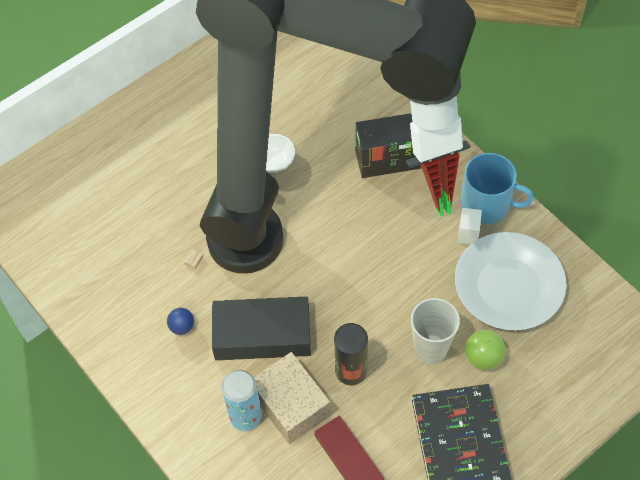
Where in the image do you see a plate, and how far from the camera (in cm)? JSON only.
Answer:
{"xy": [510, 281], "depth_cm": 195.0}

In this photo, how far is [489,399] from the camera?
182.1 cm

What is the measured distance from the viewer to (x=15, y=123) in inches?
80.58

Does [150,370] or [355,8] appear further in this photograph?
[150,370]

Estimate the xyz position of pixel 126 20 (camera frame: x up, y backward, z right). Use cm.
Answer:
(59.5, -306.7, -52.4)

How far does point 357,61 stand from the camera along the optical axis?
7.225ft

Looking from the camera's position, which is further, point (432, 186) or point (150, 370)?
point (150, 370)

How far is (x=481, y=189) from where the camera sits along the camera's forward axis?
6.707ft

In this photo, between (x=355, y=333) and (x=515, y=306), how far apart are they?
0.322 m

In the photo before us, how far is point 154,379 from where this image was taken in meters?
1.880

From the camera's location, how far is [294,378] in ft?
5.936

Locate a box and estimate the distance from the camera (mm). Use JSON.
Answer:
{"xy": [291, 398], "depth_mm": 1792}

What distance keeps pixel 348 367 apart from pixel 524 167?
1.165 metres

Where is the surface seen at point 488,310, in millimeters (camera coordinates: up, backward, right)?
(-120, -1919, 286)

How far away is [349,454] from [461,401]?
20.1cm

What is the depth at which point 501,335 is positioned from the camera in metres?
1.904

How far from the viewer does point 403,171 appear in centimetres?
207.1

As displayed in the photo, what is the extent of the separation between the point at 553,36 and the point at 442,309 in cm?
140.5

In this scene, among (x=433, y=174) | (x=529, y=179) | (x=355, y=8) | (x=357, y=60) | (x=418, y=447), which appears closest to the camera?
(x=355, y=8)
